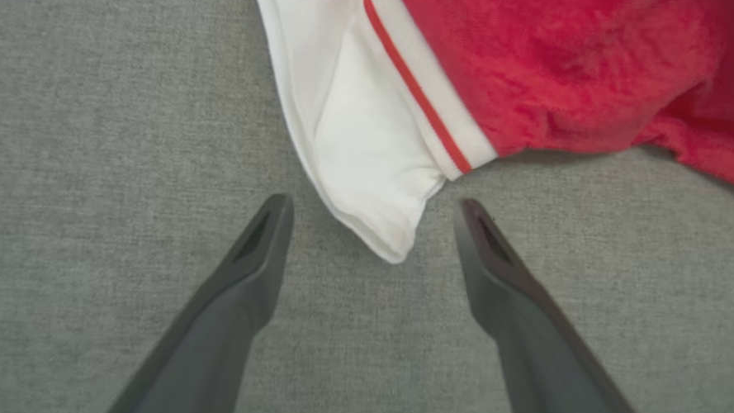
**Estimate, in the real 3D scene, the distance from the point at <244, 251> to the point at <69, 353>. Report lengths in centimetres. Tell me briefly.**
Taking depth into account, the point at <244, 251> and the point at <69, 353> are 7.2 cm apart.

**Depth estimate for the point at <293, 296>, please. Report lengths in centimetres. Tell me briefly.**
The point at <293, 296> has a depth from the camera of 12.5 cm.

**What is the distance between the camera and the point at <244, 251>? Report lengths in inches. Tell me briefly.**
The estimated depth of the point at <244, 251> from the camera is 3.4 in.

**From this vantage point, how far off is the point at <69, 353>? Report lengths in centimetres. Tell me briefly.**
In this image, the depth of the point at <69, 353> is roughly 11.3 cm.

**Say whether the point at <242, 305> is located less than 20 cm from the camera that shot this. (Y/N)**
Y

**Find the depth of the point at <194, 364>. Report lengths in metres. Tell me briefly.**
Measured from the camera, the point at <194, 364> is 0.065 m away.

